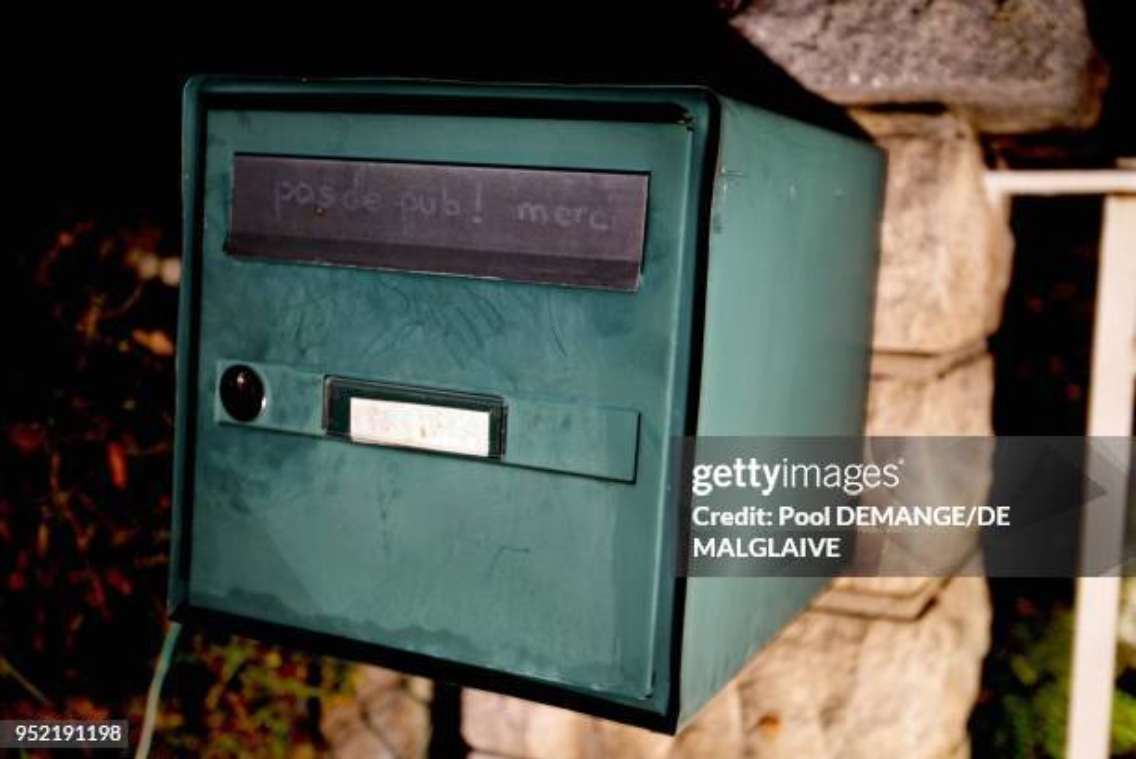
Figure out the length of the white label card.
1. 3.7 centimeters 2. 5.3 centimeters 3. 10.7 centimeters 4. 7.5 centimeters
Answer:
4. 7.5 centimeters
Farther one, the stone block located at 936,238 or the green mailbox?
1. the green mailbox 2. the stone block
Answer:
2. the stone block
